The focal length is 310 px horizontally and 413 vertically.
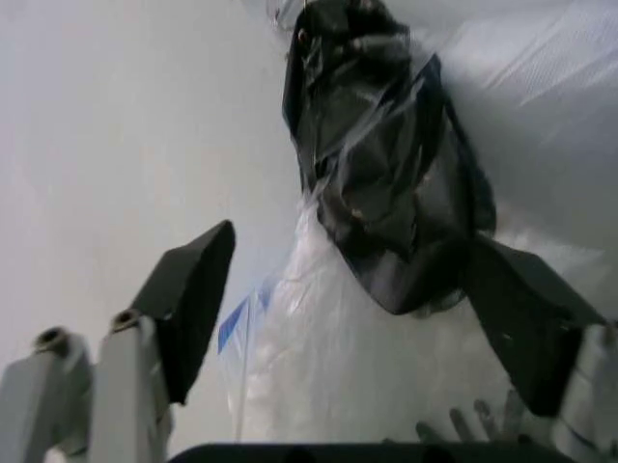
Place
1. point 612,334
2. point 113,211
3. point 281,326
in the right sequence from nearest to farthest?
point 612,334 → point 281,326 → point 113,211

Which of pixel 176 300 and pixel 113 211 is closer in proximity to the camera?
pixel 176 300

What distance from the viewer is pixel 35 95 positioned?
0.319m

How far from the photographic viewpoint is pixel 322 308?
6.50 inches

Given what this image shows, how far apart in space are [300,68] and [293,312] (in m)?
0.097

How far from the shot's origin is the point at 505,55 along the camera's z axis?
4.31 inches

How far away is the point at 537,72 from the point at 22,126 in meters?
0.457

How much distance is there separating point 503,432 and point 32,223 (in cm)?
47.8

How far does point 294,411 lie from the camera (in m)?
0.178

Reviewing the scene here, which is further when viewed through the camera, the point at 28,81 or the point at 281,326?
the point at 28,81

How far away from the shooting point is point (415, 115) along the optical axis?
0.394ft

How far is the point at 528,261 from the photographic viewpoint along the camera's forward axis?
0.094 metres

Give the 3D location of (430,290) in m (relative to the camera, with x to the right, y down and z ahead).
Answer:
(0.049, 0.017, 0.122)

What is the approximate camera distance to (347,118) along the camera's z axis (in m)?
0.138

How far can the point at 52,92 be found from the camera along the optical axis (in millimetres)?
305

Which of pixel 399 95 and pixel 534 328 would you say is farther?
pixel 399 95

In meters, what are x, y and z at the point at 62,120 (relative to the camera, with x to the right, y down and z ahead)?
(-0.239, -0.084, 0.305)

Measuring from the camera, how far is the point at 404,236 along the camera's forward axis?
0.402 ft

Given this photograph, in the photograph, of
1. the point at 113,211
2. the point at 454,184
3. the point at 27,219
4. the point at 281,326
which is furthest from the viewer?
the point at 27,219

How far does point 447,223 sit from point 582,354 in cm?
4.9

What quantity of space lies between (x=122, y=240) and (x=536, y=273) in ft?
1.023

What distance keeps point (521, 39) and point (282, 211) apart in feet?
0.446

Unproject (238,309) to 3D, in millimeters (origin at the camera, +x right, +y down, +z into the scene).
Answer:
(-49, 42, 232)
